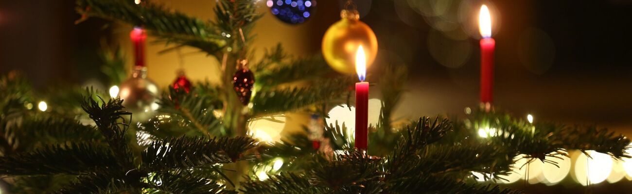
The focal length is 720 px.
distance camera to the gold bauble at (x=348, y=42):
88.6 cm
the lit candle at (x=361, y=102) depth value:
65.2 cm
which farther point (x=265, y=156) or point (x=469, y=160):
point (x=265, y=156)
lens-to-silver bauble at (x=139, y=95) distance:
91.0 cm
dist the lit candle at (x=361, y=102) to the gold bauble at (x=348, y=42):
24.5 cm
point (x=341, y=30) depth value:
89.4 cm
